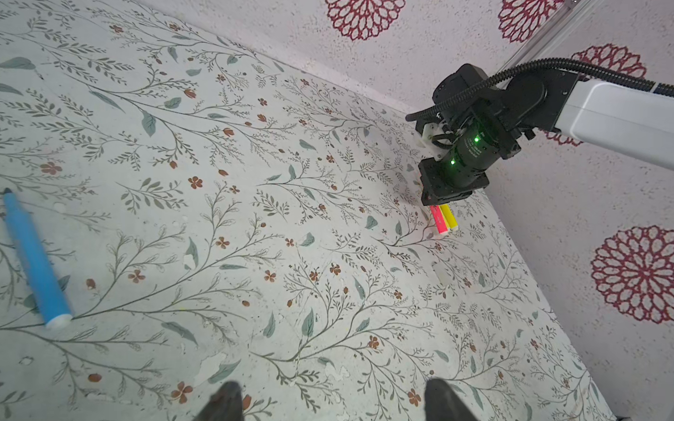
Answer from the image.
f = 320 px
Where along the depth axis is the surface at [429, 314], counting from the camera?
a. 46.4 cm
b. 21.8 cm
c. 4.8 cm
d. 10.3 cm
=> a
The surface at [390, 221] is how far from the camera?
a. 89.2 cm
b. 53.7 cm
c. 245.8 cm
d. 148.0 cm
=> b
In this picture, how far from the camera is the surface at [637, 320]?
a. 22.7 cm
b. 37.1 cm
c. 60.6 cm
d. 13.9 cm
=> c
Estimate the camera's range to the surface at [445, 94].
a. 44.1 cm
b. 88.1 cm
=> a
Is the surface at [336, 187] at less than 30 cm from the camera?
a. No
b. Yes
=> a
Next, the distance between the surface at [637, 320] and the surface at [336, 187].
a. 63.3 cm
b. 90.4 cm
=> a
